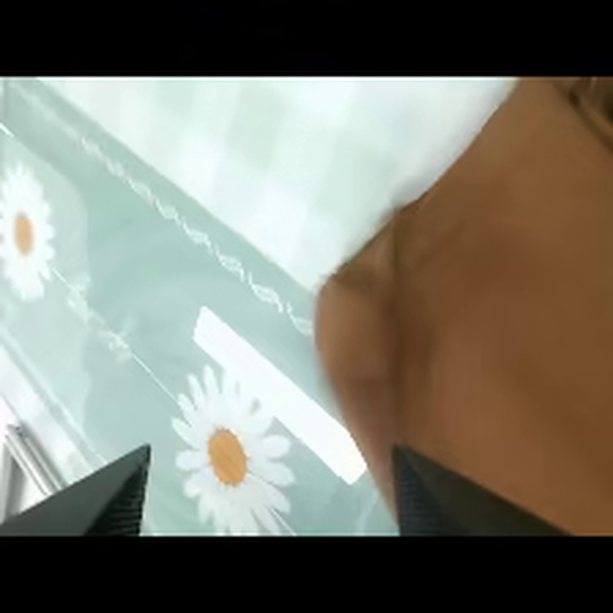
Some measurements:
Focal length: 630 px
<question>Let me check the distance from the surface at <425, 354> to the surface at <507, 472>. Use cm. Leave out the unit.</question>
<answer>6.4</answer>
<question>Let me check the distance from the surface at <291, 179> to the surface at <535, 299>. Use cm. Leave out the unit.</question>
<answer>15.0</answer>
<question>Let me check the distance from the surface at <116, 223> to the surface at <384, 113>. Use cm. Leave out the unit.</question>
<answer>25.4</answer>
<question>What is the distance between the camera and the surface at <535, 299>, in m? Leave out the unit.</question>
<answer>0.258</answer>
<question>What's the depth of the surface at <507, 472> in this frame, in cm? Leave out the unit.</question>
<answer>27.8</answer>
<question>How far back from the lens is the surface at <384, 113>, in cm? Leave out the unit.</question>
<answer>29.7</answer>
